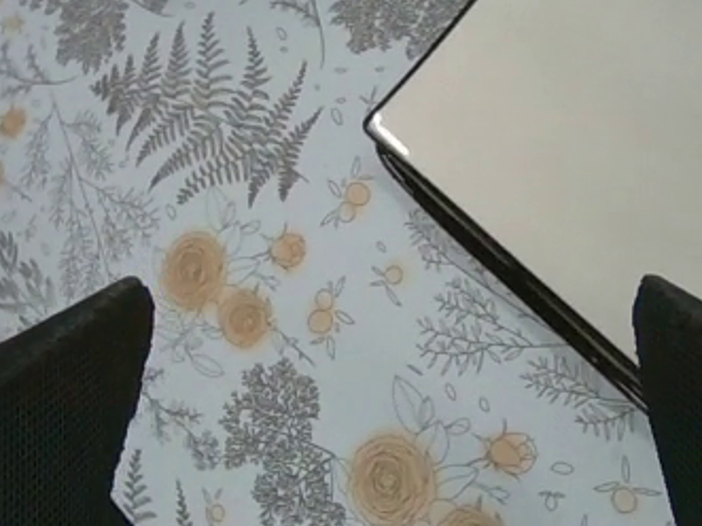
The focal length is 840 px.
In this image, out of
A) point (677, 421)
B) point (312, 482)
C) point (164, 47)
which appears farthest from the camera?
point (164, 47)

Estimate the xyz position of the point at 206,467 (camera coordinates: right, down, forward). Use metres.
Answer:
(-0.067, 0.096, 0.406)

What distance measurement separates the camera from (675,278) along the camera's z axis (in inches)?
12.05

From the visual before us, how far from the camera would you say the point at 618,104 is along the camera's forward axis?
323mm

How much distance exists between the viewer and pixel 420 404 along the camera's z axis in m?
0.359

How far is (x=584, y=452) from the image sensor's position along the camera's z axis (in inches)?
12.75

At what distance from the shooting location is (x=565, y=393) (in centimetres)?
33.0

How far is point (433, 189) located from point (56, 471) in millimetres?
247

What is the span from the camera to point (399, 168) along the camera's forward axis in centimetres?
35.5

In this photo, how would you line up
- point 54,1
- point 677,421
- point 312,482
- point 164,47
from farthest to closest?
point 54,1 > point 164,47 > point 312,482 > point 677,421

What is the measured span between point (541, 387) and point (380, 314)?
3.09 inches

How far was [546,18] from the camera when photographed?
331mm

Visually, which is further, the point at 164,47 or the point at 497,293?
the point at 164,47

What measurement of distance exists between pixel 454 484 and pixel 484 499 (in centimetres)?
1.4

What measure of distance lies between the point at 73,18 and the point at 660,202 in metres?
0.362

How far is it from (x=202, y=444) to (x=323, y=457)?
0.218ft

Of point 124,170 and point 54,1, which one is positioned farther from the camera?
point 54,1

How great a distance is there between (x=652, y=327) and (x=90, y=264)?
0.378 meters

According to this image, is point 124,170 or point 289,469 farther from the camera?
point 124,170

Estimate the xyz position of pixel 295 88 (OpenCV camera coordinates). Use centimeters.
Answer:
(-2.7, -8.7, 41.2)

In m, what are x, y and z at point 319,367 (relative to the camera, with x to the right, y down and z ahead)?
(-0.014, 0.047, 0.384)

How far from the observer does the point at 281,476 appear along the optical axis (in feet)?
1.270

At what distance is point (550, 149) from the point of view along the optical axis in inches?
12.96
